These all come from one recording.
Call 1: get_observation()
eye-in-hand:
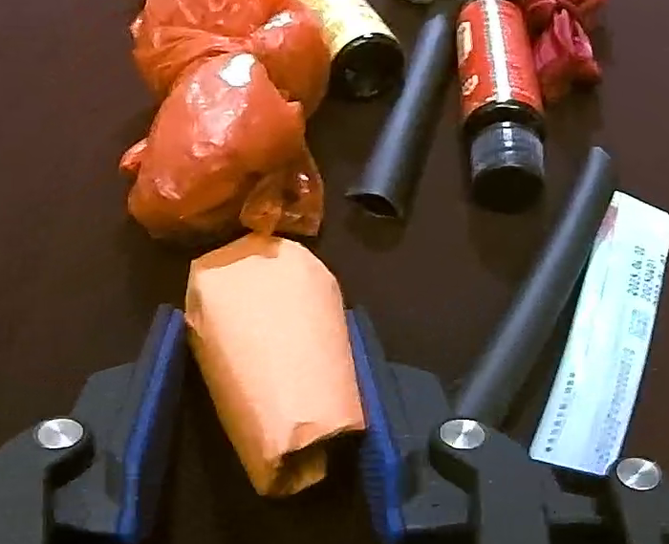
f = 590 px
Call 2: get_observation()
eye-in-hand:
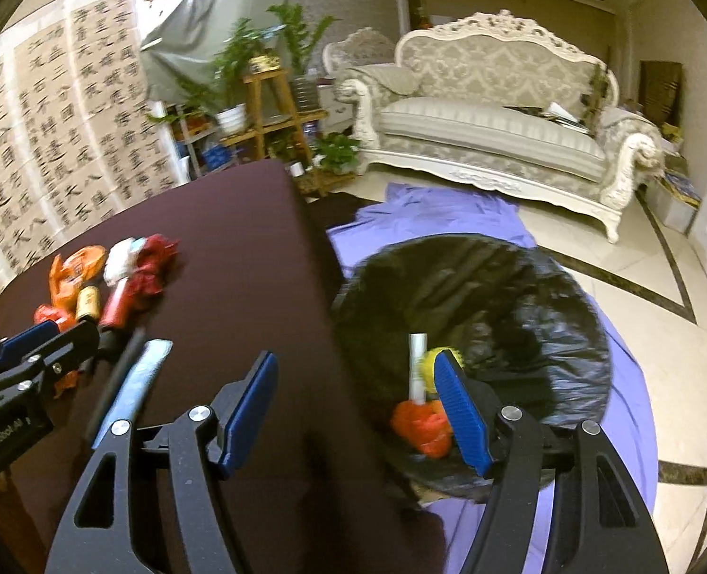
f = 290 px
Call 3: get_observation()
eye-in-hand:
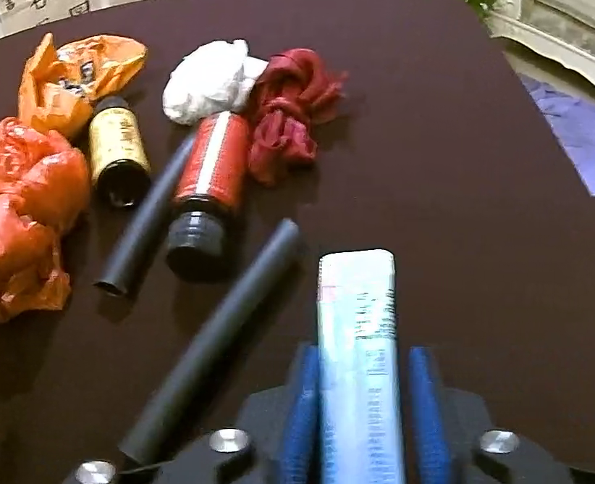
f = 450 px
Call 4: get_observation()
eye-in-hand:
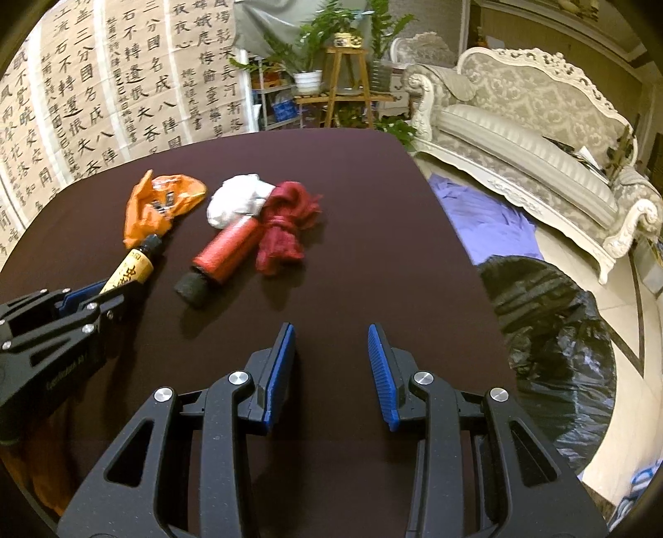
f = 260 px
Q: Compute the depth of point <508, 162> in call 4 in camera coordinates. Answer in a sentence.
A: Point <508, 162> in call 4 is at a depth of 1096 mm.
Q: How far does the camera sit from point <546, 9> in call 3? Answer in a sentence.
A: The distance from the camera to point <546, 9> in call 3 is 1254 mm.
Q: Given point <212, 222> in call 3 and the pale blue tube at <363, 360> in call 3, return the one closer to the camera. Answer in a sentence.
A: Between the pale blue tube at <363, 360> in call 3 and point <212, 222> in call 3, the nearer to the camera turns out to be the pale blue tube at <363, 360> in call 3.
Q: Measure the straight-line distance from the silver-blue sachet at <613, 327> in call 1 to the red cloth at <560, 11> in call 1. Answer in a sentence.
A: The Euclidean distance from the silver-blue sachet at <613, 327> in call 1 to the red cloth at <560, 11> in call 1 measures 106 mm.
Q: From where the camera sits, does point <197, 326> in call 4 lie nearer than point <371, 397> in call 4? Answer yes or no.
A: no
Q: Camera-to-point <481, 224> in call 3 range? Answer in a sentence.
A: Along the camera's viewing axis, point <481, 224> in call 3 is 158 mm out.
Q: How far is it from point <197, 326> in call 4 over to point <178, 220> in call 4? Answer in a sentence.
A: A string stretched from point <197, 326> in call 4 to point <178, 220> in call 4 would measure 119 mm.
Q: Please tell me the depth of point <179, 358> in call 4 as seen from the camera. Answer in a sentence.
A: As far as I can tell, point <179, 358> in call 4 is 117 mm from the camera.
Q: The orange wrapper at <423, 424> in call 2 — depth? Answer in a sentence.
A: The range from the camera to the orange wrapper at <423, 424> in call 2 is 273 mm.
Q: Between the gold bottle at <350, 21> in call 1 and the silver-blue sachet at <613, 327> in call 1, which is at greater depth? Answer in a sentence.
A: Of the gold bottle at <350, 21> in call 1 and the silver-blue sachet at <613, 327> in call 1, the more distant from the viewpoint is the gold bottle.
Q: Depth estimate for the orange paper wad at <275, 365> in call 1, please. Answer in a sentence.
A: The photo places the orange paper wad at <275, 365> in call 1 at a depth of 103 mm.
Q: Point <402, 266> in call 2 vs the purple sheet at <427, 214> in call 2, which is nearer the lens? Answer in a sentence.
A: Depth-wise, of point <402, 266> in call 2 and the purple sheet at <427, 214> in call 2, the nearer is point <402, 266> in call 2.
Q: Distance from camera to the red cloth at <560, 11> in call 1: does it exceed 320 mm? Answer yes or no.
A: no
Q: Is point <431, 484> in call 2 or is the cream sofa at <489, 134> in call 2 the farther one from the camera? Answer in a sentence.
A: For point <431, 484> in call 2 versus the cream sofa at <489, 134> in call 2, the deeper object is the cream sofa at <489, 134> in call 2.
